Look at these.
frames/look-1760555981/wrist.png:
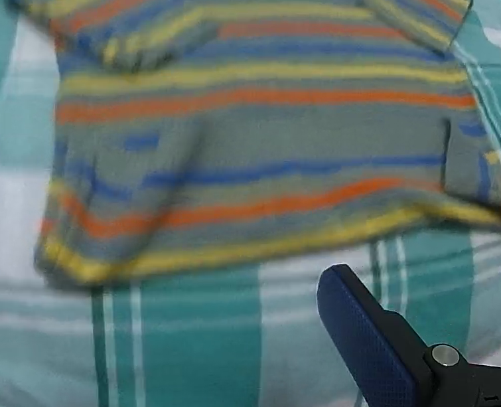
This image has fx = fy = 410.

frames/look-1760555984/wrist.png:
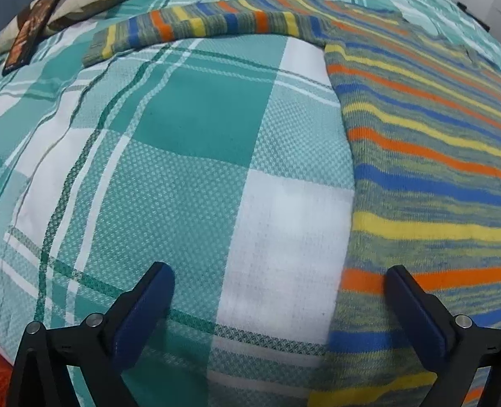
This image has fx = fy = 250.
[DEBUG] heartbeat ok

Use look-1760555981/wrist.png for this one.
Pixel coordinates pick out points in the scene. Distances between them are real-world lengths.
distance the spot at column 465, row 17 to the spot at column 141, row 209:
40 centimeters
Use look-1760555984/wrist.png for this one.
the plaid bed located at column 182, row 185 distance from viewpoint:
11 centimeters
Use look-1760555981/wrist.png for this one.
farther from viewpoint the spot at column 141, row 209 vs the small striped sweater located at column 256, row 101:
the small striped sweater located at column 256, row 101
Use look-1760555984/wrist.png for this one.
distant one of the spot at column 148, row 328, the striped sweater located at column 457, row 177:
the striped sweater located at column 457, row 177
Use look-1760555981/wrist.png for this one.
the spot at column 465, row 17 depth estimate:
38 centimeters
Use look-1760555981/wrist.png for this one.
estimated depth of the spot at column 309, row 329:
23 centimeters
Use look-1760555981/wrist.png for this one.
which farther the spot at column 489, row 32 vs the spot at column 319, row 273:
the spot at column 489, row 32
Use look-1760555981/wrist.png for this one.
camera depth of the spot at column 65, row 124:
24 centimeters
